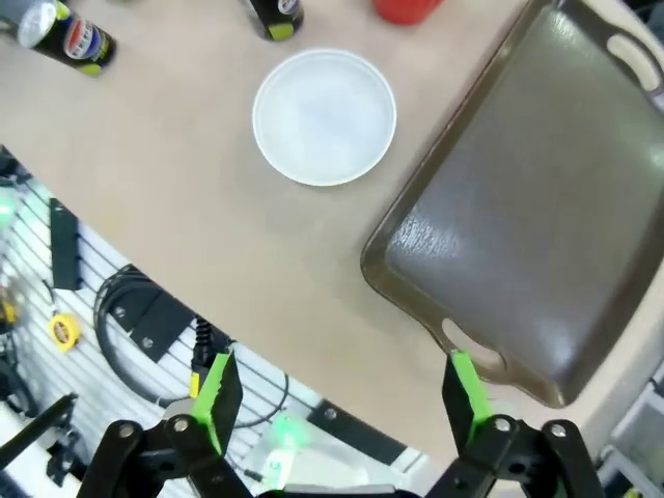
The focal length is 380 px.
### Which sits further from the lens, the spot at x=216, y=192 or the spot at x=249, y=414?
the spot at x=249, y=414

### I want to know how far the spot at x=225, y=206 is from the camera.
33.8 cm

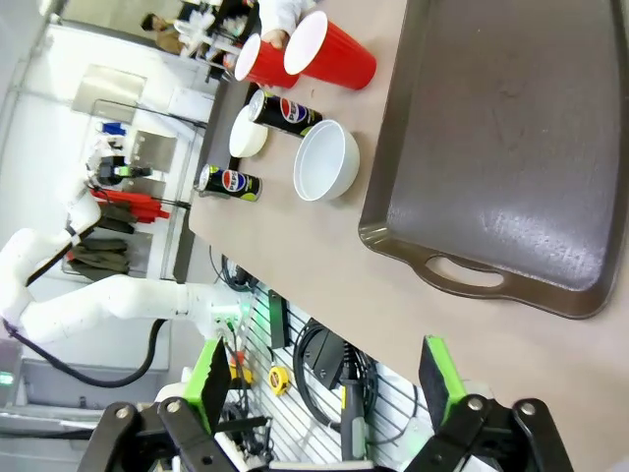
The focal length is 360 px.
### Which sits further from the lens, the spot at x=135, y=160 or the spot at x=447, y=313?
the spot at x=135, y=160

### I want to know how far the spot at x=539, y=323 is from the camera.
25.3 cm

